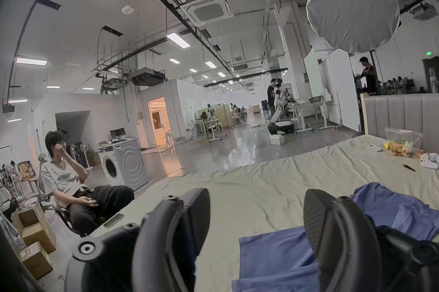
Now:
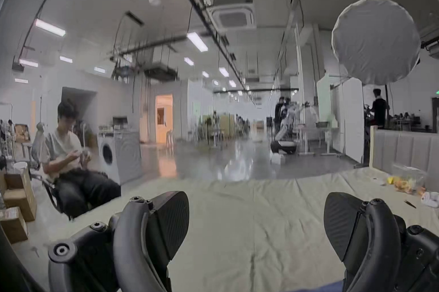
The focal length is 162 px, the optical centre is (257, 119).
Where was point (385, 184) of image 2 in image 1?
[382, 150]
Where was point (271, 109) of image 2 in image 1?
[264, 93]
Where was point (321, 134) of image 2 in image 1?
[316, 108]
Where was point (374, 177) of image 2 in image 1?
[370, 144]
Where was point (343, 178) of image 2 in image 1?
[339, 148]
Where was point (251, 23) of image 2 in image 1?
[228, 12]
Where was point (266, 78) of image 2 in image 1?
[254, 63]
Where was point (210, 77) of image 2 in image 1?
[198, 72]
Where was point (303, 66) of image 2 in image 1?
[288, 45]
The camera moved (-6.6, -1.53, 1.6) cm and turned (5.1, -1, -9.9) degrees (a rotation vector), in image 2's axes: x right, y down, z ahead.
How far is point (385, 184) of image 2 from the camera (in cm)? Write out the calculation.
Match in image 1: (382, 150)
Lens distortion: too large to triangulate
Estimated depth ≈ 82.8 cm
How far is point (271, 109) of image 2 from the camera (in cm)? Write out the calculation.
Match in image 1: (264, 93)
Lens distortion: small
Corrected for the turn = (264, 93) rotated by (-5.1, 1, 9.9) degrees = (270, 109)
Disparity in x = 270 - 271 = -1 px, too small to triangulate
Estimated depth ≈ 757.0 cm
